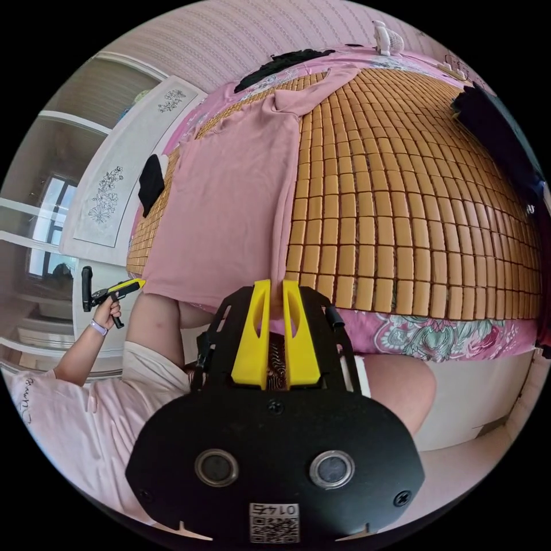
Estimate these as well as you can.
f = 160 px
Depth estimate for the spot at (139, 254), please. 69.8 cm.
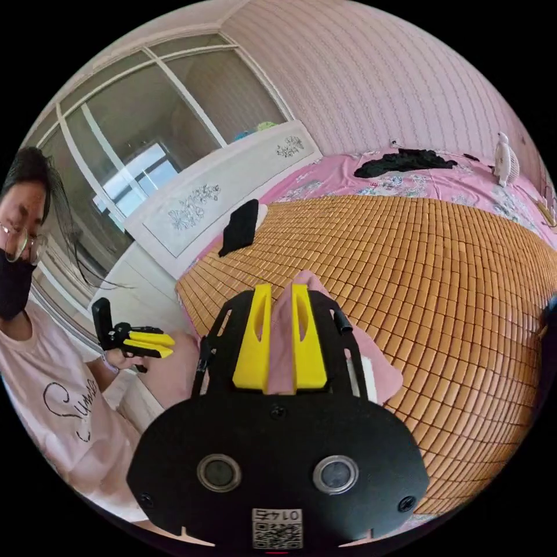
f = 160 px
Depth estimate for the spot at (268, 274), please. 62.8 cm.
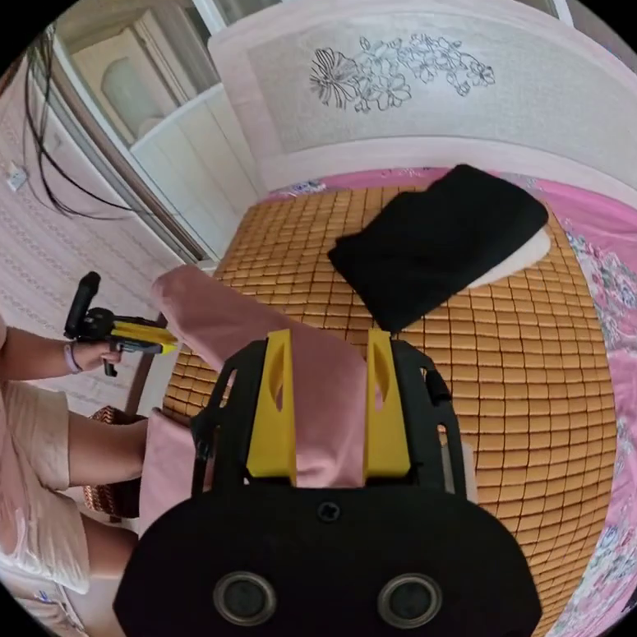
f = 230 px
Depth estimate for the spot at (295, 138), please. 60.6 cm.
